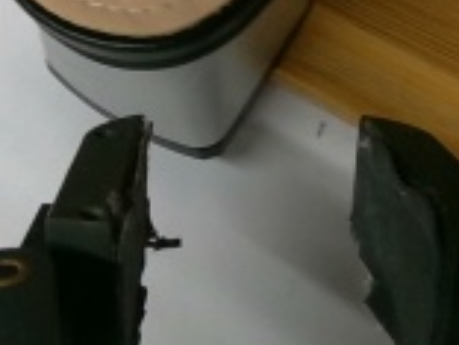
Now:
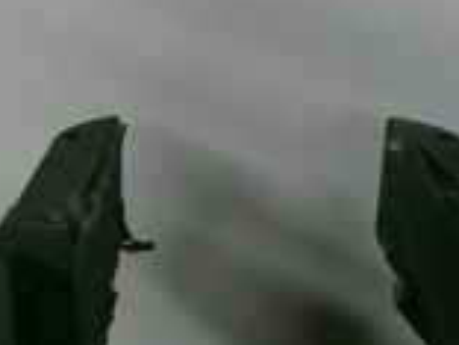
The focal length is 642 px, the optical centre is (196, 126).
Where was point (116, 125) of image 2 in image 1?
on the gripper
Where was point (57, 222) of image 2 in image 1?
on the gripper
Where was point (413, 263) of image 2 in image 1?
on the gripper
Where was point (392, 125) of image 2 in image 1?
on the gripper
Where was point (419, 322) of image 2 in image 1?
on the gripper
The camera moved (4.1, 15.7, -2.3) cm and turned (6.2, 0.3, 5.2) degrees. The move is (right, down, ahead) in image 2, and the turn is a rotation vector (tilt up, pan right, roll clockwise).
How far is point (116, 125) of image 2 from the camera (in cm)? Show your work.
Same point in image 1: it moves with the camera, so can't triangulate
Depth: about 9.5 cm
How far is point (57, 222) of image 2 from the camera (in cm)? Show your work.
Same point in image 1: it moves with the camera, so can't triangulate
Depth: about 7.1 cm
